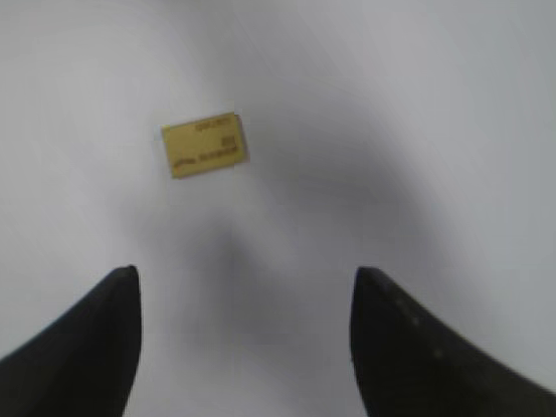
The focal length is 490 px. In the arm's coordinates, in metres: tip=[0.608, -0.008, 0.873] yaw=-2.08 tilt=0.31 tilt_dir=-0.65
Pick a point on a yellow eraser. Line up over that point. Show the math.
Yellow eraser: pixel (208, 144)
Where the gripper would land: (230, 235)
Offset right in the picture ≈ -0.010 m
Offset up in the picture ≈ 0.041 m
Picture right, in the arm's axes = (cos(yaw), sin(yaw)) = (cos(-2.08), sin(-2.08)) = (-0.487, -0.873)
Picture up, in the arm's axes = (-sin(yaw), cos(yaw)) = (0.873, -0.487)
Move = offset right × picture right + offset up × picture up = -0.010 × (-0.487, -0.873) + 0.041 × (0.873, -0.487) = (0.041, -0.011) m
New position = tip + move = (0.608, -0.008) + (0.041, -0.011) = (0.649, -0.019) m
Distance to move = √(0.041² + (-0.011)²) = 0.042 m
Already lined up (within 0.02 m)? 0.042 ≥ 0.02, so no
